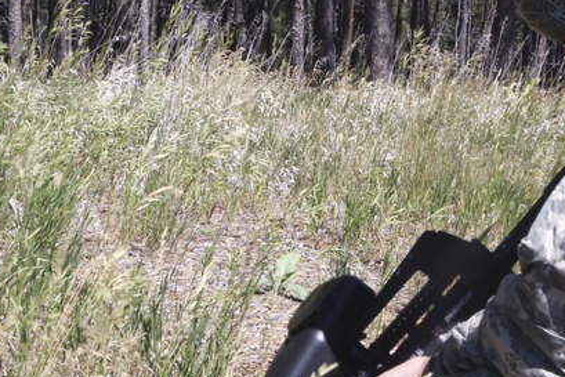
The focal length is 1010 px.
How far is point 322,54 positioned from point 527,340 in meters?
16.5

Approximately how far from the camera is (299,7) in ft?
68.6

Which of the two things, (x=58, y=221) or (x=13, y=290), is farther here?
(x=58, y=221)

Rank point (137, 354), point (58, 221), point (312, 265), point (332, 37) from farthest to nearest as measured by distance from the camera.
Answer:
point (332, 37) → point (312, 265) → point (58, 221) → point (137, 354)

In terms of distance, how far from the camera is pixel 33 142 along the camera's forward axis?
3149mm

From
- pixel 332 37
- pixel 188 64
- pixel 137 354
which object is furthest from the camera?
pixel 332 37

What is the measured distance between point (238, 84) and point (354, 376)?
3.51 metres

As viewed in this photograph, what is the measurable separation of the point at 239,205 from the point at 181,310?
4.77 ft

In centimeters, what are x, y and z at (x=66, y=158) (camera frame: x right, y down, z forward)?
(-74, -10, 347)

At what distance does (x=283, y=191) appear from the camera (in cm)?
435

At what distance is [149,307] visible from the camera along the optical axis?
2.80 metres

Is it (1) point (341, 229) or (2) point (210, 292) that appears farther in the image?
(1) point (341, 229)

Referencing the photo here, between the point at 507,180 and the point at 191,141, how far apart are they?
137cm

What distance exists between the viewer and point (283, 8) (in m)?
43.9

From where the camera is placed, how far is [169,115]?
4.56 meters

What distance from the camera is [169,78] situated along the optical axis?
5.08 meters

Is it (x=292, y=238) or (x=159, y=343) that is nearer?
(x=159, y=343)

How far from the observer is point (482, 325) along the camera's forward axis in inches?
70.5

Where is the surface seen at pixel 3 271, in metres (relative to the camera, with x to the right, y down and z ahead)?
(-0.74, 0.22, 2.68)

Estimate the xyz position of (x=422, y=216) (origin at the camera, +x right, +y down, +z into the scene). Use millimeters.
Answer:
(577, 115, 4227)

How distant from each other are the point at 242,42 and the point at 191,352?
16.3ft

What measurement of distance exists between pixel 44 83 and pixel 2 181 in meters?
1.93

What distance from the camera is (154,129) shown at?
4.38 metres
